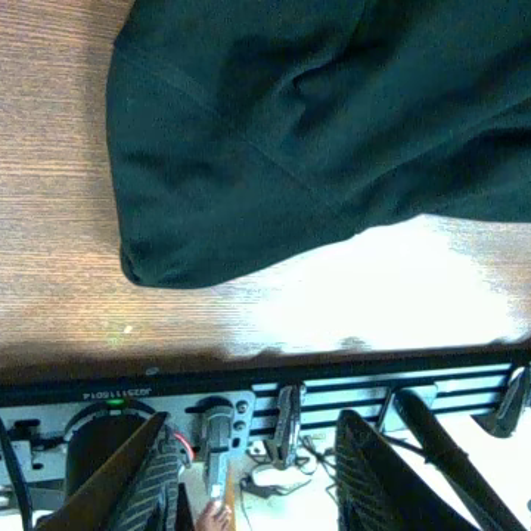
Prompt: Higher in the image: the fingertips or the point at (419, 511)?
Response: the fingertips

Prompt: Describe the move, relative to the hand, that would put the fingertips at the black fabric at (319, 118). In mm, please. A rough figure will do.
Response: 36 right, 26 up and 225 forward

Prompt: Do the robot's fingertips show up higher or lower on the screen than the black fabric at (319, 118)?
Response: lower

